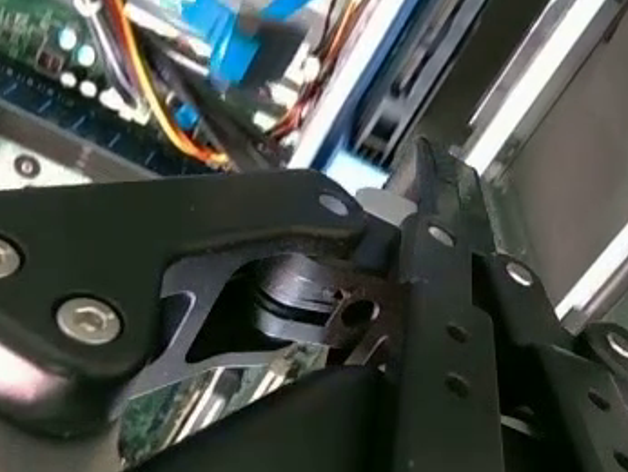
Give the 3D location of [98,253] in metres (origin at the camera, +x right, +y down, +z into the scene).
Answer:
(-0.025, 0.002, 0.085)

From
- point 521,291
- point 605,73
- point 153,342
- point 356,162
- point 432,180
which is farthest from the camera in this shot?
point 605,73

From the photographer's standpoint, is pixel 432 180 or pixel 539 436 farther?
pixel 432 180

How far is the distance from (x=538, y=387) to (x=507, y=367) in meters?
0.011

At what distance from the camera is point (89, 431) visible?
0.077 metres

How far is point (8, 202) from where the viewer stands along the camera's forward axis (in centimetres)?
8.7

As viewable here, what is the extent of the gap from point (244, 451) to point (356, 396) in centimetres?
1.8

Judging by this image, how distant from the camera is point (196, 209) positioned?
0.101 metres

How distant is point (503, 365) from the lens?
0.109 meters

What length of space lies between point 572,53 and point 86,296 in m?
0.281

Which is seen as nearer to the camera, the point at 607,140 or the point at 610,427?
the point at 610,427

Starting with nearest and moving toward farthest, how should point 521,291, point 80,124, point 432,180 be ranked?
point 521,291
point 432,180
point 80,124

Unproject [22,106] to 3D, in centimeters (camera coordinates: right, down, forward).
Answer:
(-11.9, -5.3, 30.7)

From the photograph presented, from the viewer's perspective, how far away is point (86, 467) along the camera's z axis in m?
0.074

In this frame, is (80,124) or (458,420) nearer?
(458,420)

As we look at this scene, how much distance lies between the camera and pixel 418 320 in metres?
0.094

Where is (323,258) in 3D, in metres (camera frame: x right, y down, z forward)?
(0.002, 0.004, 0.115)

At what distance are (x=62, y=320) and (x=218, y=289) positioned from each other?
32mm

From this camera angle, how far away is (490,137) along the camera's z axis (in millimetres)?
177

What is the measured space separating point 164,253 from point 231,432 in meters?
0.025

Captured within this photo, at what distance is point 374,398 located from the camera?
0.089 metres

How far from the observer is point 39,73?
1.077 ft

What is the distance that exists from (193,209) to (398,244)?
0.123 ft
